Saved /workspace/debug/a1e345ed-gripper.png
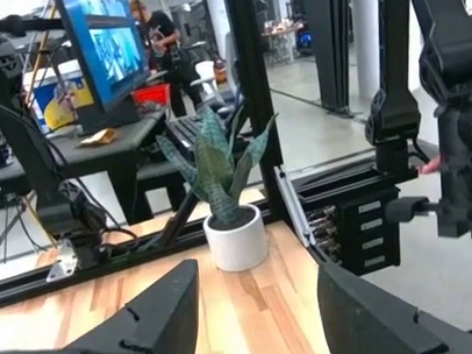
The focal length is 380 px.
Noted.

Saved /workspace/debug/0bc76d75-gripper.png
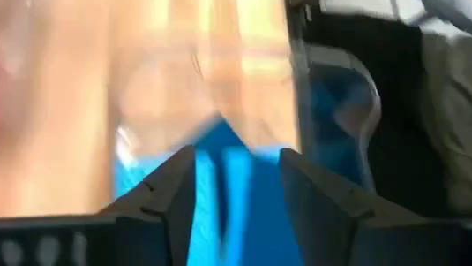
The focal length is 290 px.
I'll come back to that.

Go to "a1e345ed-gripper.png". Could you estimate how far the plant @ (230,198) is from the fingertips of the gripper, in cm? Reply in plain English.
Measured at the fingertips, my distance to the plant @ (230,198) is 43.6 cm.

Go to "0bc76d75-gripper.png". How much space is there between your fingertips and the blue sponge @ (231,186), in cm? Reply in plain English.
Measured at the fingertips, my distance to the blue sponge @ (231,186) is 13.7 cm.

